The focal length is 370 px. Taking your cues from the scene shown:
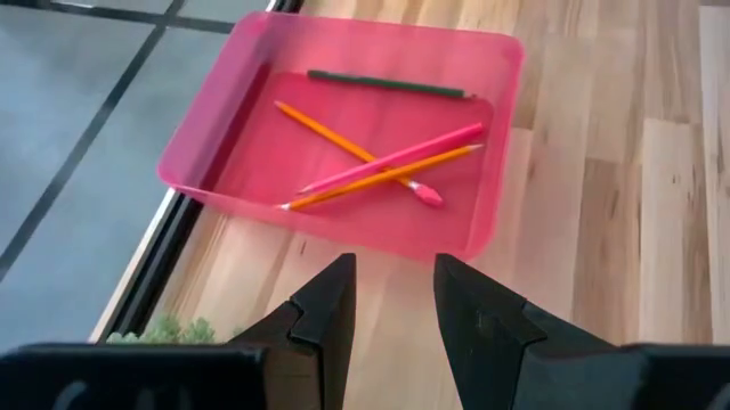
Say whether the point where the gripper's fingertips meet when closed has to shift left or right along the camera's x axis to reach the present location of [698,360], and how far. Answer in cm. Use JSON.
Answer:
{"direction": "right", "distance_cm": 2.2}

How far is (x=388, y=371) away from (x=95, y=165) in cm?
172.6

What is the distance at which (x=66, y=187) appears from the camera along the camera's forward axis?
1.497 metres

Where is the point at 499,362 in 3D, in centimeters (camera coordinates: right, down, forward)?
(2.4, 2.8, 6.8)

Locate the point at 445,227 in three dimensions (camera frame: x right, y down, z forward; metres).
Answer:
(0.064, 0.015, 0.304)

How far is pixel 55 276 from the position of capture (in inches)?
52.75

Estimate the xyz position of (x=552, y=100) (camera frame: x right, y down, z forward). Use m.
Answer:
(0.171, -0.100, 0.339)

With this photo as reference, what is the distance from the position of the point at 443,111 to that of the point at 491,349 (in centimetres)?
30.7

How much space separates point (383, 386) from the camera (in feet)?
0.865

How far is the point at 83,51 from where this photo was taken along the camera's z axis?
183.0 centimetres

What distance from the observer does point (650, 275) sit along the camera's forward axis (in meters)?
0.268

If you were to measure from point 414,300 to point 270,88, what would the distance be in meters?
0.265

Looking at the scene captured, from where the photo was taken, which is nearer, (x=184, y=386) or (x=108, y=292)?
(x=184, y=386)

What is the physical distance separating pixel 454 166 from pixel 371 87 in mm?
123

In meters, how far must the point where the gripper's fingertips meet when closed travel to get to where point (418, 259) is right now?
0.191

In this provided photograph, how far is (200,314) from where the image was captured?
0.304 m

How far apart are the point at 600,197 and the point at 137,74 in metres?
1.997

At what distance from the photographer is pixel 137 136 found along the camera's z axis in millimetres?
1556

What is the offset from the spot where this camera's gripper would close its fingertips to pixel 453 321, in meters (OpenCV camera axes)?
(0.011, 0.008, -0.020)

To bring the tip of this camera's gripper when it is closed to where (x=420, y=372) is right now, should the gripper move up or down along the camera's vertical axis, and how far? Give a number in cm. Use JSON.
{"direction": "down", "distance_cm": 9.9}

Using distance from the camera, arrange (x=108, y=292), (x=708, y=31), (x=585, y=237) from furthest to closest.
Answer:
(x=108, y=292)
(x=708, y=31)
(x=585, y=237)

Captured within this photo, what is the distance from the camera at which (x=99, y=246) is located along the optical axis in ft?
4.466

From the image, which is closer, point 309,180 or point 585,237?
point 585,237

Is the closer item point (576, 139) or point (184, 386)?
point (184, 386)

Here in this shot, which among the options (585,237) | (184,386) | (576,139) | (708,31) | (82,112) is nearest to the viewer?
(184,386)

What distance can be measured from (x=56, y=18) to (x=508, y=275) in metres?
2.677

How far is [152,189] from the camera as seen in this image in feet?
4.699
